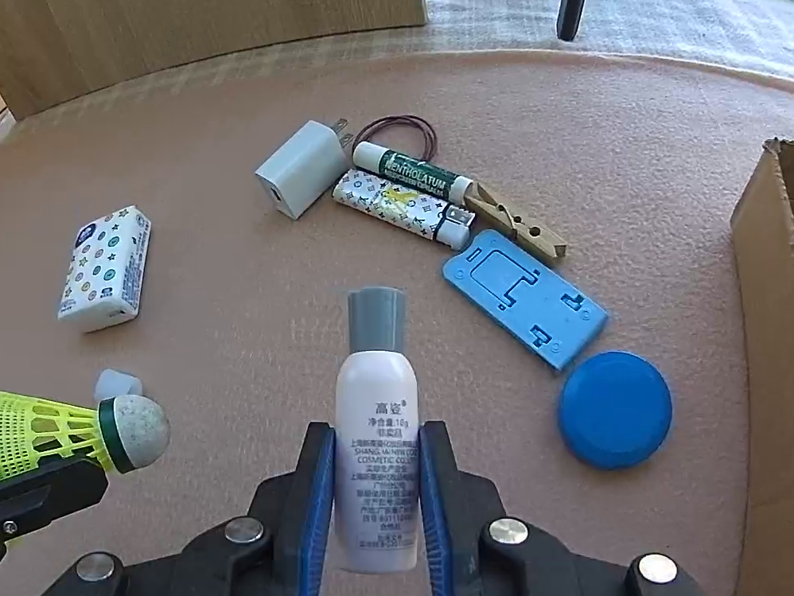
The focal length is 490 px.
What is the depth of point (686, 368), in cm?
19.2
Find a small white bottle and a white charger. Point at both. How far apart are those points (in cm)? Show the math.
Small white bottle: at (374, 503), depth ≈ 11.1 cm
White charger: at (308, 165), depth ≈ 26.3 cm
Difference in the image plane ≈ 13.2 cm
Depth difference = 26.3 - 11.1 = 15.2 cm
Distance = √(difference in the image plane² + depth difference²) = √(13.2² + 15.2²) = 20.1 cm
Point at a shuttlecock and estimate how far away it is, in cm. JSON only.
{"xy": [3, 434], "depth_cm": 12.8}
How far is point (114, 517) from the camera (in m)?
0.22
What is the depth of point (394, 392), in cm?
11.5
